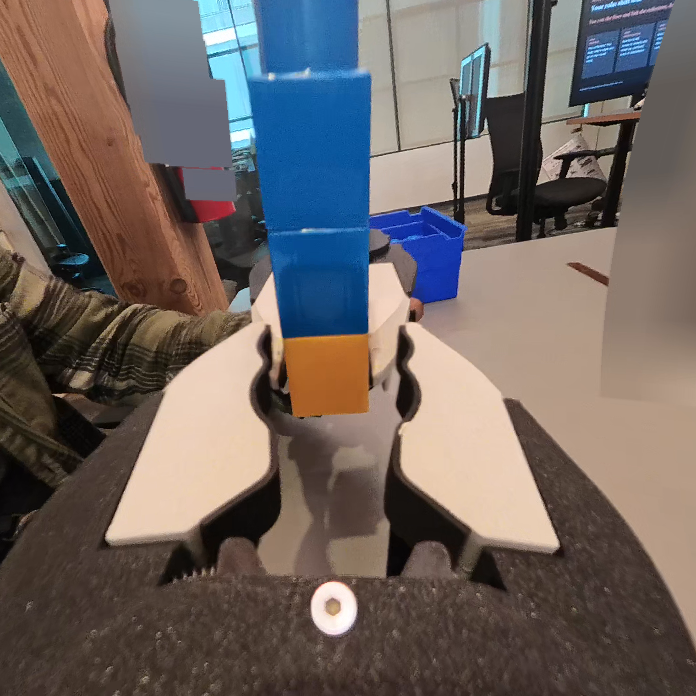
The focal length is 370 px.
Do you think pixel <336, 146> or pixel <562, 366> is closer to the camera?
pixel <336, 146>
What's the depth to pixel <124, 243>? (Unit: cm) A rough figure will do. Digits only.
74
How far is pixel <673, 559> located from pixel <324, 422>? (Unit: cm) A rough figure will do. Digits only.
26
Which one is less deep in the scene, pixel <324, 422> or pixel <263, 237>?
pixel <324, 422>
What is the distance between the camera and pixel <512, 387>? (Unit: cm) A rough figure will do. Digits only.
36
